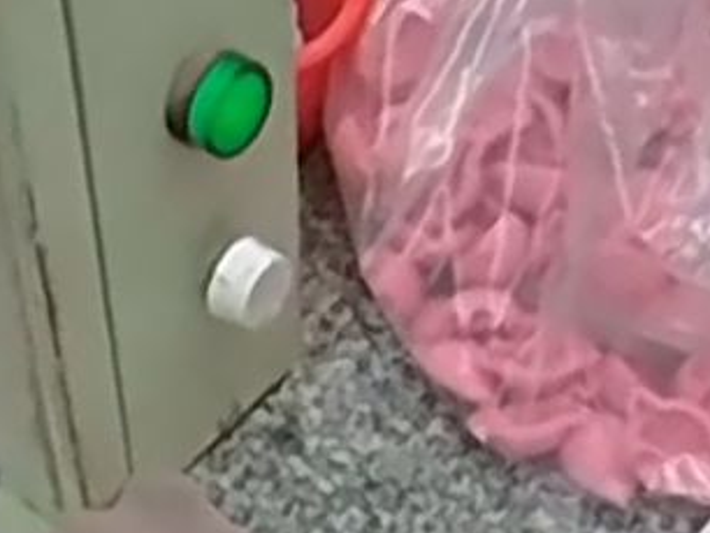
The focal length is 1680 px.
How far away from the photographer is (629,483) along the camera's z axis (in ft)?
1.742

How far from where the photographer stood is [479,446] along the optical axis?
21.54 inches

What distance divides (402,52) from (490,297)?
102 millimetres

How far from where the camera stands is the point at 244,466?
1.799 ft

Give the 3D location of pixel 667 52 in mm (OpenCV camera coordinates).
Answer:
(93, -64, 505)

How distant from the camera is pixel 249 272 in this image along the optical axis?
1.602 feet

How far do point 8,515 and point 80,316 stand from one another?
0.093 meters

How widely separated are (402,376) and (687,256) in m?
0.126

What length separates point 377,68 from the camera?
60.3cm

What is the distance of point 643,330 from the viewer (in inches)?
21.57

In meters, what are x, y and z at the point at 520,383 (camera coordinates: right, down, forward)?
(0.054, 0.038, 0.541)

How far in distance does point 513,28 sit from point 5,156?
20.8 cm

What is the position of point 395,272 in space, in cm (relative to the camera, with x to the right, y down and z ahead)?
(1.4, 0.2, 56.9)

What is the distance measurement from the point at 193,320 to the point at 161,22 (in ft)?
0.371

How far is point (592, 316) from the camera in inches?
21.69

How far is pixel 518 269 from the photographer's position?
55.3 centimetres

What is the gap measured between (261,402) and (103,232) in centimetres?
13.3

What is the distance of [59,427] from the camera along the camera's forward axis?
1.562 ft
